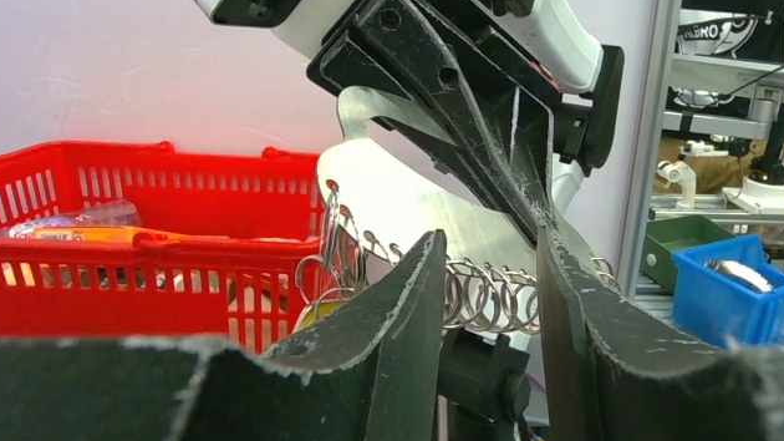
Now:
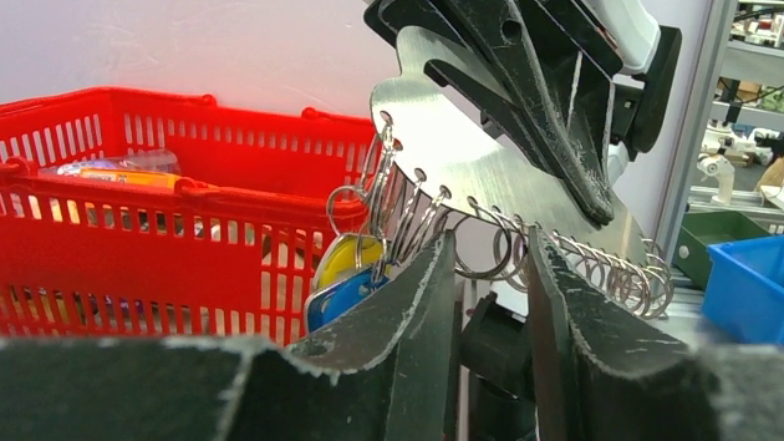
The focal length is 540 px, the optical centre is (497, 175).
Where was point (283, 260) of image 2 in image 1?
[249, 305]
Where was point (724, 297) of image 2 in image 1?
[691, 300]
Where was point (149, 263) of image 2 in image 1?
[111, 319]
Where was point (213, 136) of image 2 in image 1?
[172, 183]
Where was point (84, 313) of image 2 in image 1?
hidden
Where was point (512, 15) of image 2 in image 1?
[447, 62]
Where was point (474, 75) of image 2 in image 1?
[416, 124]
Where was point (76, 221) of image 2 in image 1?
[31, 283]
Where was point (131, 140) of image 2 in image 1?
[86, 193]
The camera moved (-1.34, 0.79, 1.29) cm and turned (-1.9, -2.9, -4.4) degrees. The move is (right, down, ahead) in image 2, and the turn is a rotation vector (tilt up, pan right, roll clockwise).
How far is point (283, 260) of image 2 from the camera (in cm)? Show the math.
In image 1: (249, 305)
Lens distortion: small
Without the rotation = (249, 305) rotated by (1.9, 2.9, 4.4) degrees = (275, 266)
Parallax in x = 275 - 283 = -8 px, too small to triangulate
Estimated depth: about 49.7 cm
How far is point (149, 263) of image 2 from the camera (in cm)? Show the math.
In image 1: (111, 319)
Lens distortion: small
Without the rotation = (111, 319) rotated by (1.9, 2.9, 4.4) degrees = (145, 268)
Parallax in y = 268 - 263 = 5 px, too small to triangulate
Estimated depth: about 49.4 cm
